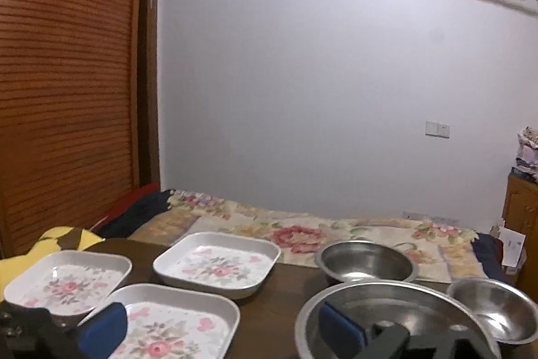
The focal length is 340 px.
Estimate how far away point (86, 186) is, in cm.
112.2
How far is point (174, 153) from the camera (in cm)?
244.8
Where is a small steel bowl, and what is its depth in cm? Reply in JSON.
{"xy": [495, 297], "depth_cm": 29.9}
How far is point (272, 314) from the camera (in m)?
0.35
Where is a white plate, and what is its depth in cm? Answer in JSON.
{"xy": [68, 282], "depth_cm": 41.1}
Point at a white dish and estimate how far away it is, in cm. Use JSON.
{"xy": [231, 266], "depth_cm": 45.5}
